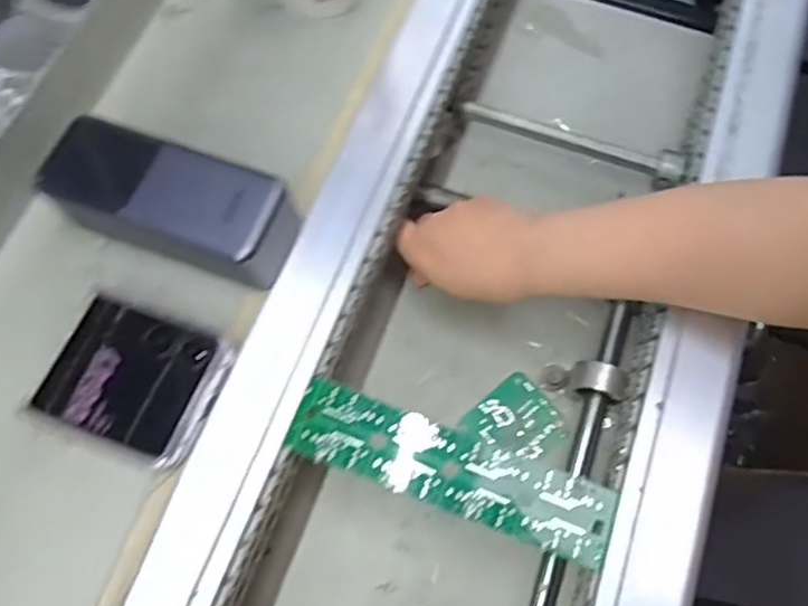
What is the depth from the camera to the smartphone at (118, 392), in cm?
37.5
